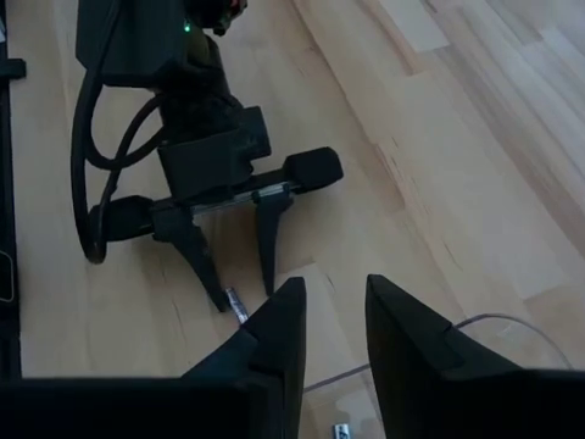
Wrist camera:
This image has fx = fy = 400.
The spot at <417, 332> has a depth from the camera of 71 millimetres.
As for the spot at <338, 40> and the spot at <413, 383>, the farther away is the spot at <338, 40>.
The spot at <299, 232> is at a depth of 340 millimetres.
The vector from the spot at <528, 128> to the spot at <350, 220> has a length of 199 millimetres.
Looking through the camera, the spot at <528, 128> is about 378 millimetres away.
The distance separating the spot at <299, 232> and the spot at <417, 332> is roughly 269 millimetres.
